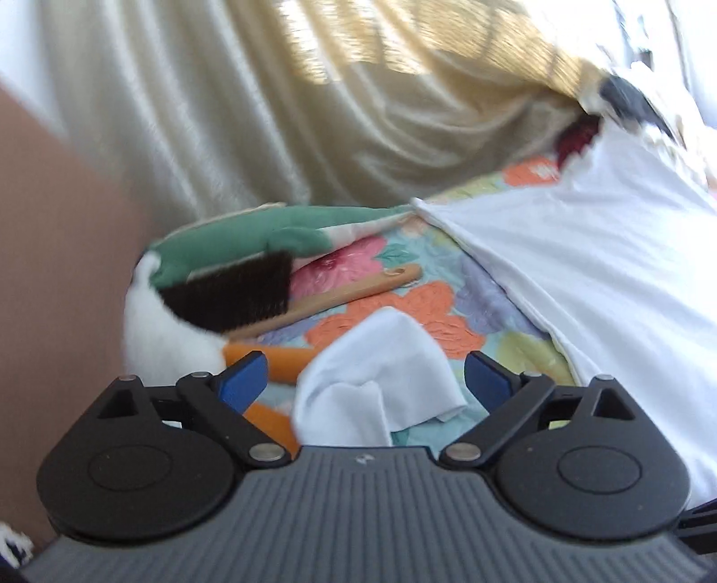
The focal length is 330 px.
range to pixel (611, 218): 0.409m.
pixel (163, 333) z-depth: 0.270m.
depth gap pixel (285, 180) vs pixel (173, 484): 0.669m.
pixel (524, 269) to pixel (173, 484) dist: 0.401m.
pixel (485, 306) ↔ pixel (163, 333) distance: 0.318m.
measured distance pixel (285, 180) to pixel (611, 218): 0.649m.
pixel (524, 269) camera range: 0.370m.
